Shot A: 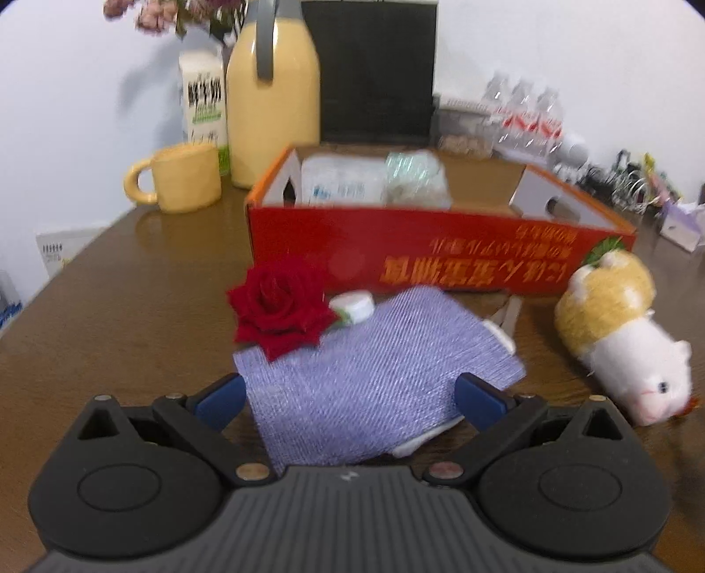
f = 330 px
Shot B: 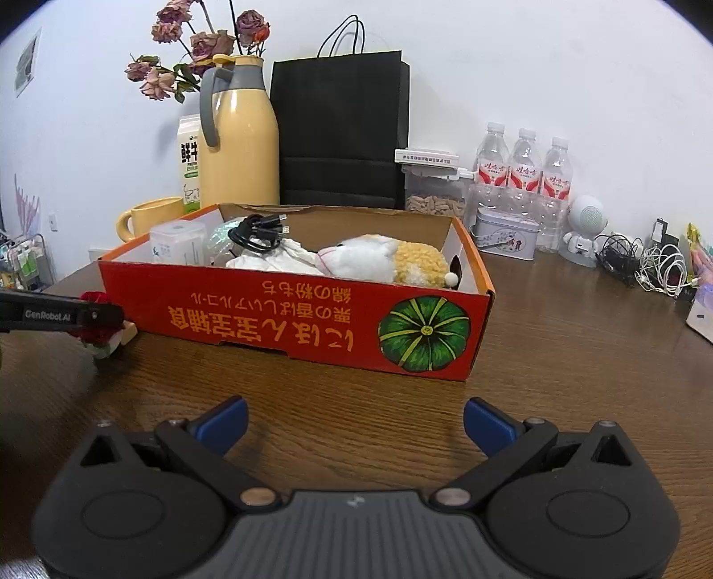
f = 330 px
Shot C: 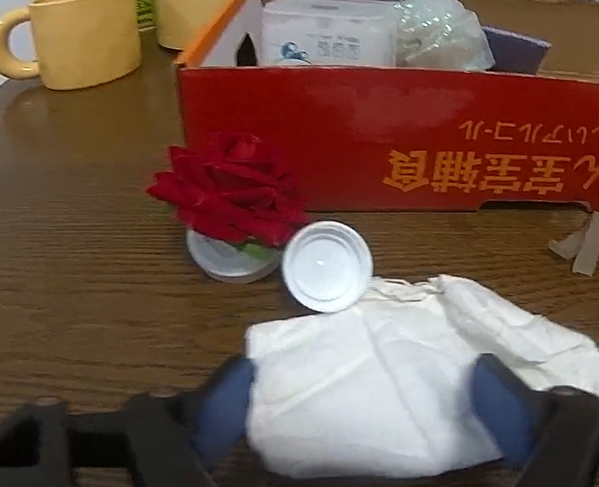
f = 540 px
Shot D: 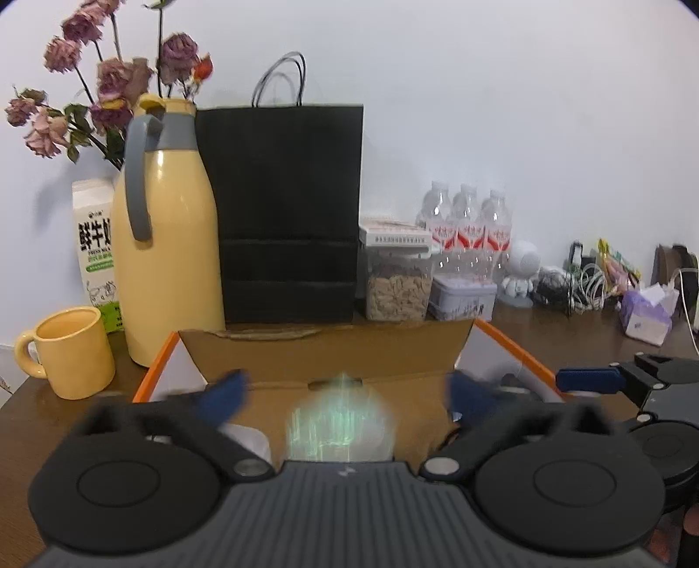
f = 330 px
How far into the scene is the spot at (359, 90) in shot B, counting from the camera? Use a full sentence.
The spot at (359, 90) in shot B lies at roughly 45.5 cm from the camera.
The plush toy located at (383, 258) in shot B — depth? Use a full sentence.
The camera sees the plush toy located at (383, 258) in shot B at a depth of 24.7 cm.
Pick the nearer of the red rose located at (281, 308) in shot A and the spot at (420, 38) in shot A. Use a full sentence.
Out of the red rose located at (281, 308) in shot A and the spot at (420, 38) in shot A, closest to the camera is the red rose located at (281, 308) in shot A.
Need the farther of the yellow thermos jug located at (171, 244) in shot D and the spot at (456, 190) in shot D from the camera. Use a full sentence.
Of the yellow thermos jug located at (171, 244) in shot D and the spot at (456, 190) in shot D, the one farther from the camera is the spot at (456, 190) in shot D.
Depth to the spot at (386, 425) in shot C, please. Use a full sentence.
Along the camera's viewing axis, the spot at (386, 425) in shot C is 13.1 cm out.
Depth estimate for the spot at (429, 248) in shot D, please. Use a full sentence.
Relative to the camera, the spot at (429, 248) in shot D sits at a depth of 45.6 cm.
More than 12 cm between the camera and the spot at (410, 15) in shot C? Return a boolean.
true
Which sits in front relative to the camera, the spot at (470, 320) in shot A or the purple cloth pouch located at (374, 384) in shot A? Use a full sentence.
Looking at the spot at (470, 320) in shot A and the purple cloth pouch located at (374, 384) in shot A, what sits nearer the lens is the purple cloth pouch located at (374, 384) in shot A.
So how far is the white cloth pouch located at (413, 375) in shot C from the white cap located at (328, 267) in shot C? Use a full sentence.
As the crow flies, the white cloth pouch located at (413, 375) in shot C to the white cap located at (328, 267) in shot C is 5.1 cm.
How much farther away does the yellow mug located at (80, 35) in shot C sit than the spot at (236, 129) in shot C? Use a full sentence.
The depth gap between the spot at (236, 129) in shot C and the farther yellow mug located at (80, 35) in shot C is 16.4 cm.
